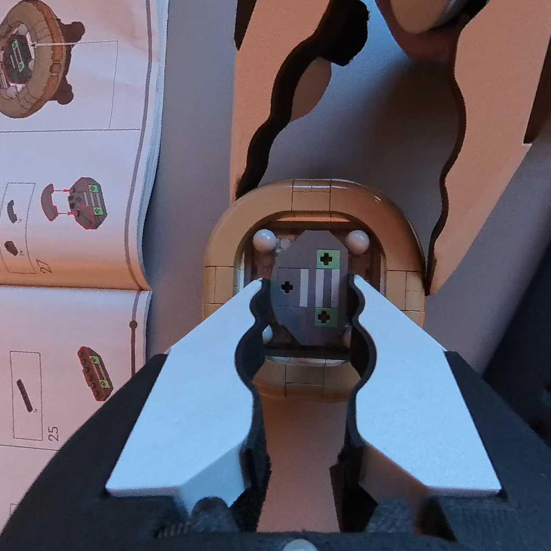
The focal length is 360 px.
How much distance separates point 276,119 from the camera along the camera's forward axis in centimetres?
15.0

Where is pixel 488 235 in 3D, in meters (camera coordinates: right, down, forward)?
(0.116, -0.020, 0.186)

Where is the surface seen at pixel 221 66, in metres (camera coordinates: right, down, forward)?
(-0.030, -0.120, 0.229)

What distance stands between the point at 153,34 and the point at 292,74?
0.136m

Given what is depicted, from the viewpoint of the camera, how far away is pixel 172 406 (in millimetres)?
79

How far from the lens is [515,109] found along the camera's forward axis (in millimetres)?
110

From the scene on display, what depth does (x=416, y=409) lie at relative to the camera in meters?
0.072

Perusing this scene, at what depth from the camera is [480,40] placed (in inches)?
4.32

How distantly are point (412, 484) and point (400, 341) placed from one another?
4.1 cm

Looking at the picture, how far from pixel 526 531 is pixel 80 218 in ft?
0.767

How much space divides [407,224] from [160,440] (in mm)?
121

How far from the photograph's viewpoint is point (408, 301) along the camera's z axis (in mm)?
142

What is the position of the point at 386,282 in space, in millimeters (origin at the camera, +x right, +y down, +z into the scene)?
(46, 4, 144)

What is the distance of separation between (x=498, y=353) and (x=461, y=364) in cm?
11.2

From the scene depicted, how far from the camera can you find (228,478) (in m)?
0.067

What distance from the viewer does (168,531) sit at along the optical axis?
6.0 centimetres

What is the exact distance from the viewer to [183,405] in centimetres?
7.9
